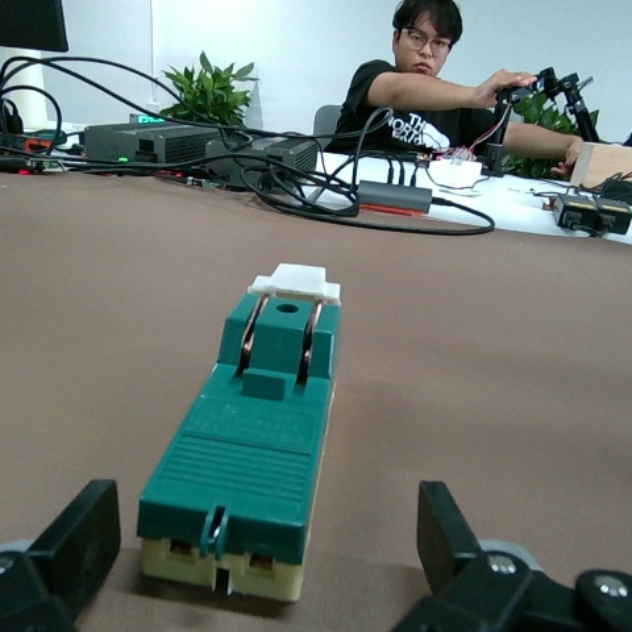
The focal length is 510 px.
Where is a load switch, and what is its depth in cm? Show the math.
Position in the image: (256, 449)
Opposite edges: (185, 416), (326, 439)
Apparent size = sqrt((326 - 185)^2 + (439 - 416)^2) = 143 px
Physical size: about 4.5 cm
Distance from the camera = focal length * physical size / apparent size = 510 * 4.5 / 143 = 16.0 cm
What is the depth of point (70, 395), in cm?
21.7
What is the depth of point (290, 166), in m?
0.64
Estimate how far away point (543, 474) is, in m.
0.20
